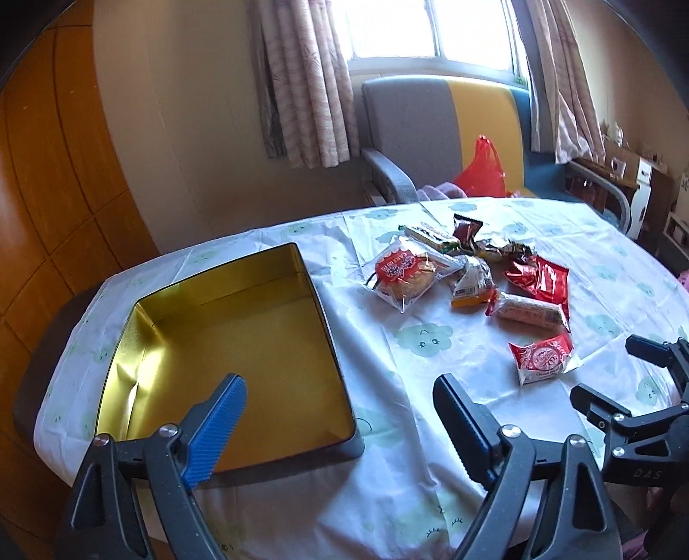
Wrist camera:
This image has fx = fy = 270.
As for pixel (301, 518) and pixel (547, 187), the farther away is pixel (547, 187).
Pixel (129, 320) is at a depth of thirty centimetres.
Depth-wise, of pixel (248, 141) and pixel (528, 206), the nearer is pixel (528, 206).
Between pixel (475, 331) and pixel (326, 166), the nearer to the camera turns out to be pixel (475, 331).
